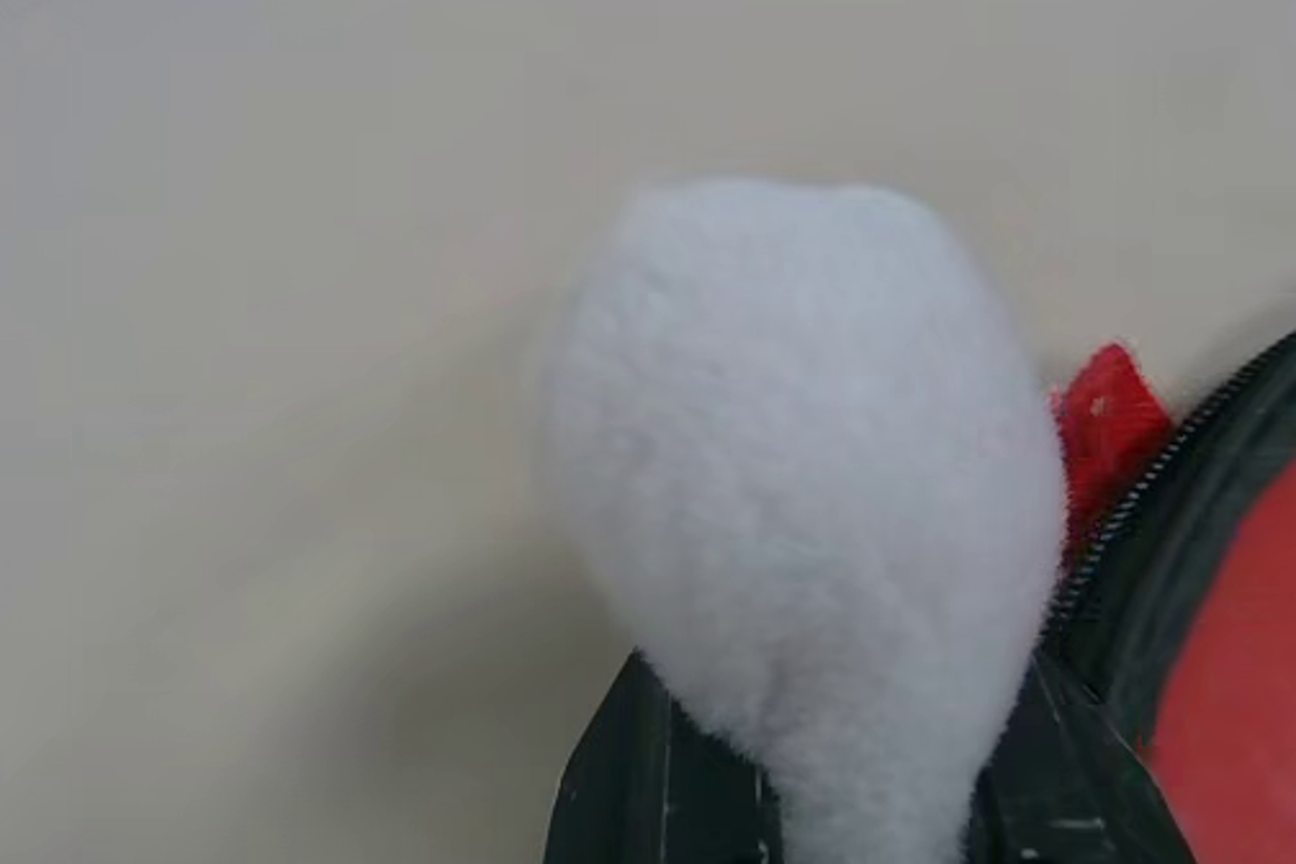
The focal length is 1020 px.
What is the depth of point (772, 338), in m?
0.063
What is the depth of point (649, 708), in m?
0.067
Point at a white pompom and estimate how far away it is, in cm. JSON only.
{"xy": [795, 551], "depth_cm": 6.0}
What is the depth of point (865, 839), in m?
0.063
